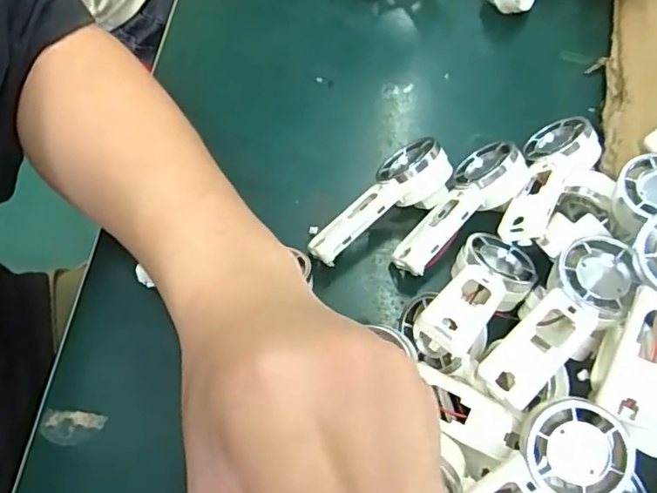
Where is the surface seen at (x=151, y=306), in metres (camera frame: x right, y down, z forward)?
(-0.093, 0.031, 0.301)

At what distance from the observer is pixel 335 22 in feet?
1.361

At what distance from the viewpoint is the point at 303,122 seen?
0.371 metres

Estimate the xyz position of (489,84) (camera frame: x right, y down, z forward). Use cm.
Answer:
(10.9, -11.0, 38.6)

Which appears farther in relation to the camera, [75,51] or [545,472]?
[75,51]

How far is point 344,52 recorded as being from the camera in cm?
40.2

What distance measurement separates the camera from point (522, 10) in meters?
0.402

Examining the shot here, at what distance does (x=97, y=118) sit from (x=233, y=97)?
129 millimetres

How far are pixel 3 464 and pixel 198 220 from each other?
24.8 cm

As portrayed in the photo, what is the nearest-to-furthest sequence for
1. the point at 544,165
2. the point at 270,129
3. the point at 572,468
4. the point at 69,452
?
the point at 572,468, the point at 69,452, the point at 544,165, the point at 270,129

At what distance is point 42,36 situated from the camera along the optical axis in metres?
0.289

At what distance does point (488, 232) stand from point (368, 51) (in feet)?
0.560

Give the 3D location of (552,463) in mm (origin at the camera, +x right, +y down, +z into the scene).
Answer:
(87, 85, 223)

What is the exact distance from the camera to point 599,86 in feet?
1.245

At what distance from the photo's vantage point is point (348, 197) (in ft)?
1.114

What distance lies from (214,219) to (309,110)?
0.535 feet

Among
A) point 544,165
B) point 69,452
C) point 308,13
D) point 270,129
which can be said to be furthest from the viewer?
point 308,13

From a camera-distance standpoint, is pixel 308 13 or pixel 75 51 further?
pixel 308 13

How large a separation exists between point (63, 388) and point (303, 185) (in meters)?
0.171

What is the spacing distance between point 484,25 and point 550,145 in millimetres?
127

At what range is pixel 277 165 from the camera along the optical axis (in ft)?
1.152

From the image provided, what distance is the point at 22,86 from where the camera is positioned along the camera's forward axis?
0.288m
